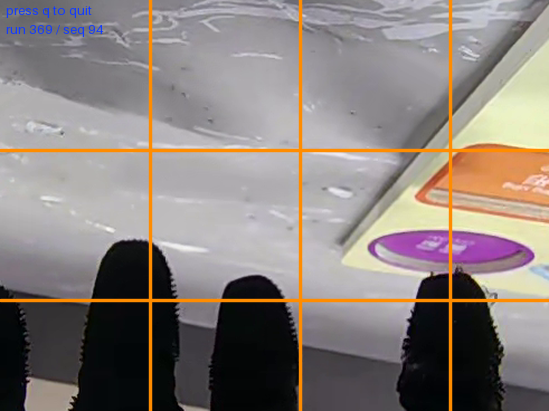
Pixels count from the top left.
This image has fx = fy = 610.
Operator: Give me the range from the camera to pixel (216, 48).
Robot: Around 4.4 inches.
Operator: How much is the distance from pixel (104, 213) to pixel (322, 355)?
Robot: roughly 12.9 inches
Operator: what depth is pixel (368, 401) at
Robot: It's about 20.3 inches away.
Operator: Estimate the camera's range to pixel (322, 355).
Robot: Depth: 19.8 inches.
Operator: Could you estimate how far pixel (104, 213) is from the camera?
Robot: I'd estimate 8.6 inches.
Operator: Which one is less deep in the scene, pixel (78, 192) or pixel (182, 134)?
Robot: Pretty sure it's pixel (182, 134).
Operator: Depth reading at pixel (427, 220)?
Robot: Its depth is about 7.3 inches.
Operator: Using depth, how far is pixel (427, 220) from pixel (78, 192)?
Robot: About 4.4 inches.
